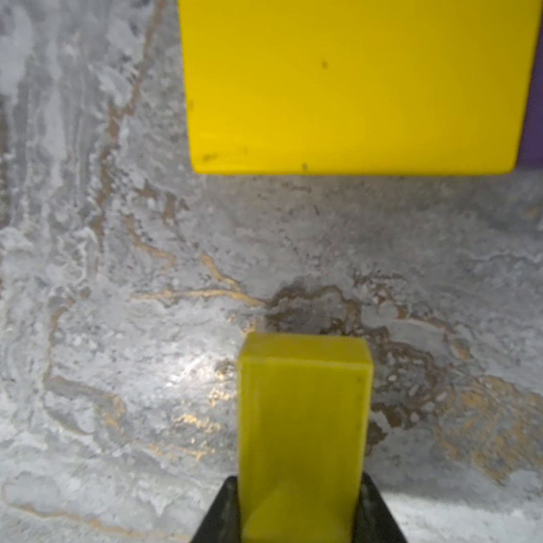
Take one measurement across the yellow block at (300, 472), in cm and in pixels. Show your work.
True size: about 2.9 cm
Endpoints: (239, 472), (361, 473)
Apparent size = sqrt((361 - 239)^2 + (473 - 472)^2) = 122 px
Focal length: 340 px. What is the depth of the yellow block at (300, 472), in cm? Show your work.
Distance = focal length * true size / apparent size = 340 * 2.9 / 122 = 8.1 cm
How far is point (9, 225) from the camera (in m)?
0.09
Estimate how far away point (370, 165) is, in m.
0.07
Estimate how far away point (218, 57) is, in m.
0.06
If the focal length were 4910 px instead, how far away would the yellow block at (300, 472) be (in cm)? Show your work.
Distance = focal length * true size / apparent size = 4910 * 2.9 / 122 = 116.7 cm
